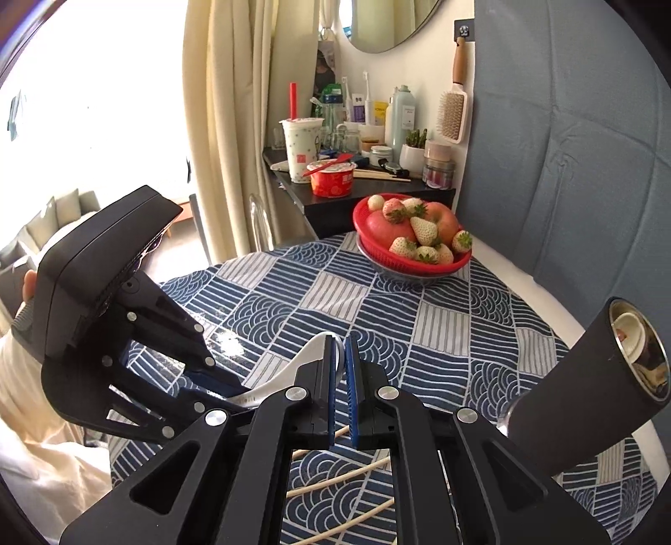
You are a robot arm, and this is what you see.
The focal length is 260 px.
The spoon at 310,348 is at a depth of 15 cm.
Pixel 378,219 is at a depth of 33 cm.
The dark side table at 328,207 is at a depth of 44 cm.
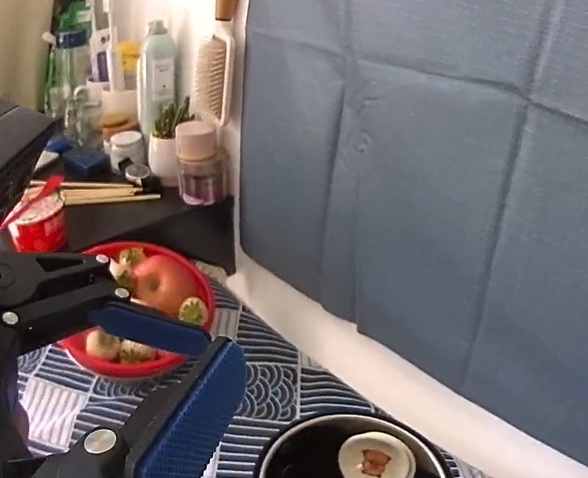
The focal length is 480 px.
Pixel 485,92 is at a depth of 34 cm.
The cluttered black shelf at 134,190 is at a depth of 68 cm.
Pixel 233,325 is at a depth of 56 cm.
